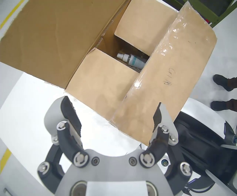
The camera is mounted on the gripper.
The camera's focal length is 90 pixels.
<question>Looking from the camera, how much further away is the bottle seen at <132, 60> than the spot at <117, 3> (mm)?</question>
<answer>131</answer>
<question>Compute the norm of the vector from the bottle seen at <132, 60> to the spot at <117, 3>. Answer in mm.</question>
<answer>165</answer>
<question>How far off is the spot at <190, 162> from whoever took this picture (mm)?</question>
<answer>573</answer>
<question>What's the camera's distance to the spot at <28, 161> (mm)?</question>
<answer>361</answer>
<question>Taking 100 mm as the threshold, is the spot at <55, 33> beyond it from the camera? (yes/no)</question>
<answer>Yes.</answer>
<question>Estimate depth: the spot at <175, 36>. Answer in mm.</question>
<answer>184</answer>
<question>Find the distance between the spot at <175, 36> and the spot at <55, 33>. Answer in mm.</question>
<answer>238</answer>
<question>What is the range offset of the spot at <193, 101> behind the spot at <174, 157> (mm)?</question>
<answer>562</answer>
